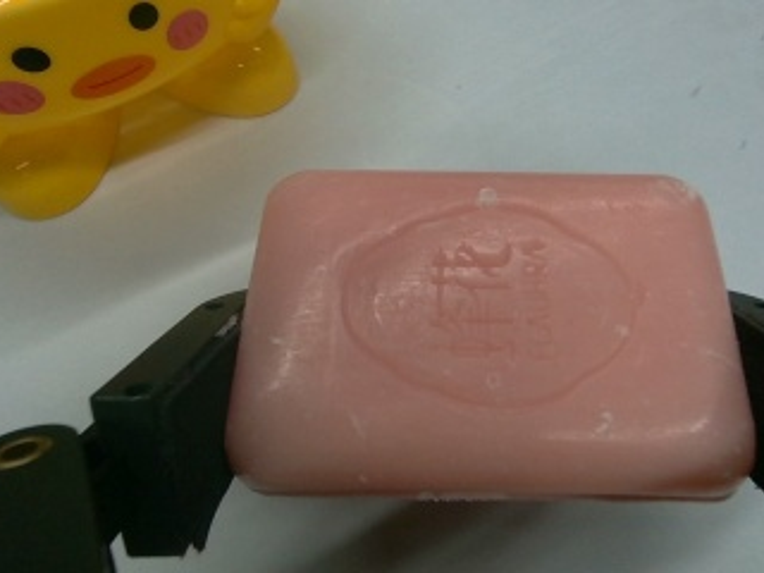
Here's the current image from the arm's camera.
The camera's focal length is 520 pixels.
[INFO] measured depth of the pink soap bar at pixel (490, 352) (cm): 6.8
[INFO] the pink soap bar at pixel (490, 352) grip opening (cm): 4.5
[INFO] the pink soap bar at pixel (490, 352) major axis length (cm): 6.8
